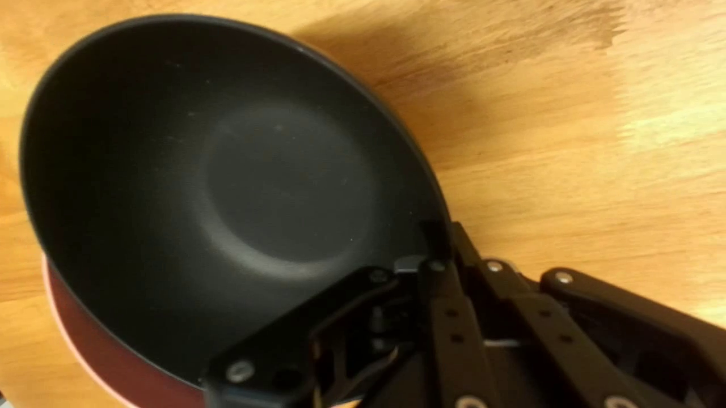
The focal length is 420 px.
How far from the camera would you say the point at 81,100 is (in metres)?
0.159

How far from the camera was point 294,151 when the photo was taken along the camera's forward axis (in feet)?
0.667

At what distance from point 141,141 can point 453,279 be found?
154 mm

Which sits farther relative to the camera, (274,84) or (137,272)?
(137,272)

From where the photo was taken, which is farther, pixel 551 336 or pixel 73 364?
pixel 73 364

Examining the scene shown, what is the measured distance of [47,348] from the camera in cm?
41.2

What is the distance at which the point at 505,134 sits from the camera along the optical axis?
21.4 cm

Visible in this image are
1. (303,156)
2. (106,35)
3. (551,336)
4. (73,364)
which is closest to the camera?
(551,336)

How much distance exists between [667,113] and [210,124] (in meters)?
0.213

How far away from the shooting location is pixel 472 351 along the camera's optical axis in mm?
84

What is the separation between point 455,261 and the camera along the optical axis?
14.3 centimetres

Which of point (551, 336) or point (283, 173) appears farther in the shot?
point (283, 173)

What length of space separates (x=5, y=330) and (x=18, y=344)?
0.064 feet

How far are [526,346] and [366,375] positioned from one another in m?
0.046

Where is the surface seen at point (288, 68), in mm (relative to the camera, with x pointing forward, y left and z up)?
(163, 30, 54)

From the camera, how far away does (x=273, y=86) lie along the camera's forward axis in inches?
7.01

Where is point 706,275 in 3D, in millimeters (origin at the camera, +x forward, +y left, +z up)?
(217, -178, -36)

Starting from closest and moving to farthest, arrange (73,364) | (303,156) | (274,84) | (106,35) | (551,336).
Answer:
1. (551,336)
2. (106,35)
3. (274,84)
4. (303,156)
5. (73,364)

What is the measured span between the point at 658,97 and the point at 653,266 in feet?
0.295

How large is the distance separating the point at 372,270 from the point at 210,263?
0.457 feet

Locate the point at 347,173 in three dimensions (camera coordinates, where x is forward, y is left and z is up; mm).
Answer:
(204, 9, 16)

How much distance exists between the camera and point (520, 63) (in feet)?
0.654

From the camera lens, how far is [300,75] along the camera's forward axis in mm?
166
